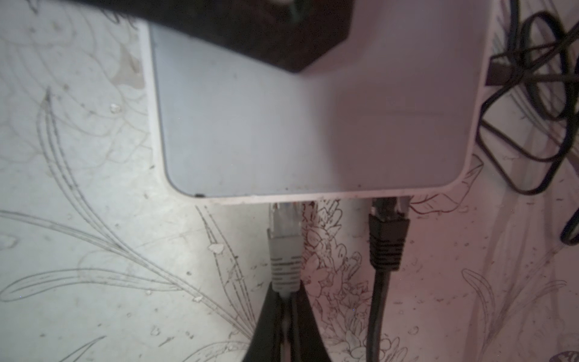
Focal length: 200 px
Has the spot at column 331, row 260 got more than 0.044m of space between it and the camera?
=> Yes.
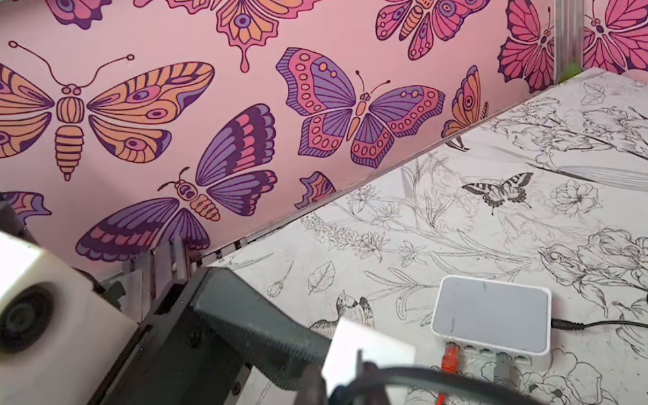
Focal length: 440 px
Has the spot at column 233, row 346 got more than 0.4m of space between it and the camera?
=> No.
